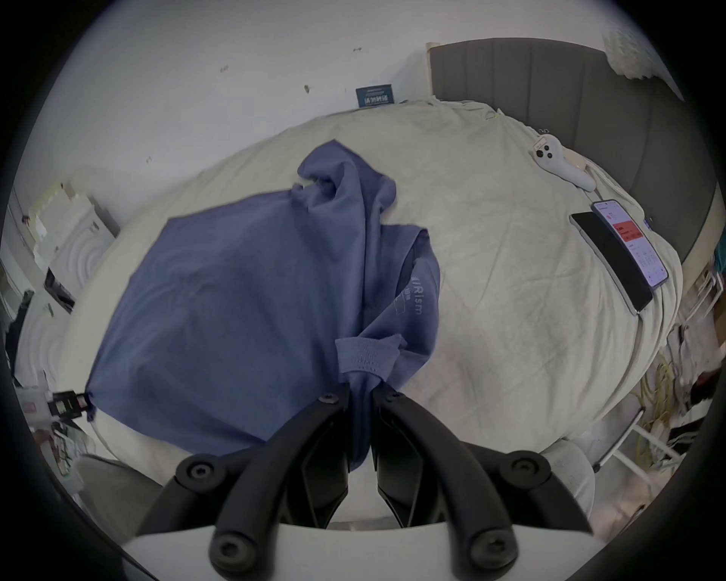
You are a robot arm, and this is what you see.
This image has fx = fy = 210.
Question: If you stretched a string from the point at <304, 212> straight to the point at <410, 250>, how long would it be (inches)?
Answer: ~5.2 in

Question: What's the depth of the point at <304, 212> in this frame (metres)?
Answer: ~0.234 m

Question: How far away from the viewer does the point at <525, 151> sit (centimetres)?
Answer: ~27.2 cm

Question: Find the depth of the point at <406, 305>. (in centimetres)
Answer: ~14.1 cm

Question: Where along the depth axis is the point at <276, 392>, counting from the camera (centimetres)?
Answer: ~14.1 cm

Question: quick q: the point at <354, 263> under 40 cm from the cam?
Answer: Yes

